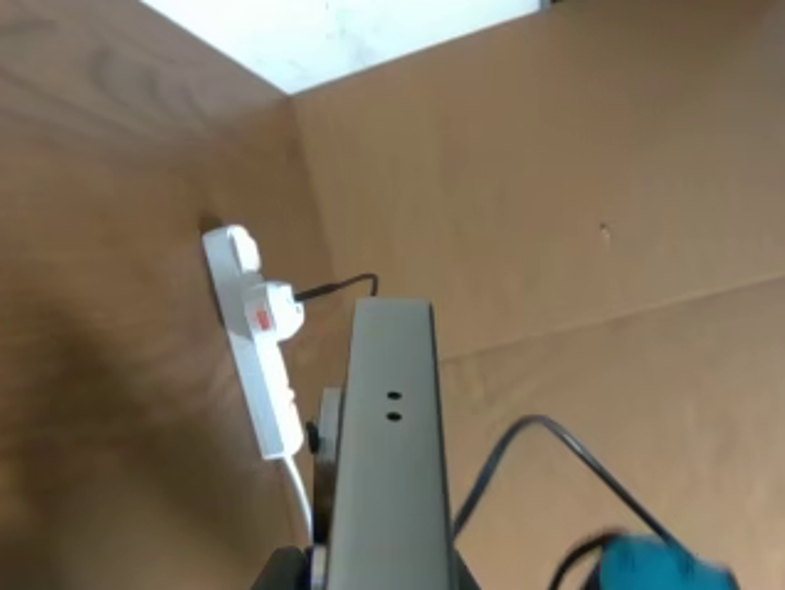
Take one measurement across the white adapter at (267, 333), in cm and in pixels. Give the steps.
Real size ≈ 20.8 cm
Opposite edges: (237, 226), (300, 446)
Size in the image = √((300 - 237)² + (446 - 226)²) = 229 px
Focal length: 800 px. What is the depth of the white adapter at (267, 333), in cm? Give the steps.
Depth = focal length × real size / size in the image = 800 × 20.8 / 229 = 72.7 cm
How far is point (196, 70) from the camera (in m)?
0.807
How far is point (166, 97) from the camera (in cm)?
71.8
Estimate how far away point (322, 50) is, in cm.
98.5
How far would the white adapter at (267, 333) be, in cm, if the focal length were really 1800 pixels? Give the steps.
Depth = focal length × real size / size in the image = 1800 × 20.8 / 229 = 163.5 cm
